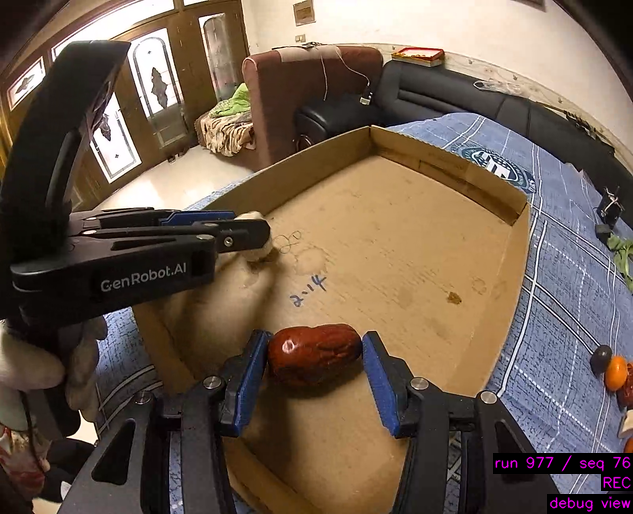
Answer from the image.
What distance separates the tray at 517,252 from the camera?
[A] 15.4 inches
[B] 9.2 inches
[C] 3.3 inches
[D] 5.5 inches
[D] 5.5 inches

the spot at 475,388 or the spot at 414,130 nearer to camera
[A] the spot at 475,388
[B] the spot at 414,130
[A] the spot at 475,388

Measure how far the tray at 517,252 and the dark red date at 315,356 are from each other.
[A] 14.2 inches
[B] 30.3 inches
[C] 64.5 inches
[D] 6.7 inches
[D] 6.7 inches

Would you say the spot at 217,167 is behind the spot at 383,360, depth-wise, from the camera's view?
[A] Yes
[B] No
[A] Yes

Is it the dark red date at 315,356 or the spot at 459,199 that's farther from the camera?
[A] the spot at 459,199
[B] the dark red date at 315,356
[A] the spot at 459,199

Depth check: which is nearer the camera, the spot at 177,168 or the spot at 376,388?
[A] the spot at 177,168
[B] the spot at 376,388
[B] the spot at 376,388

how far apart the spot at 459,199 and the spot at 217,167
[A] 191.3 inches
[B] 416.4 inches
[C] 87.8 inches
[C] 87.8 inches

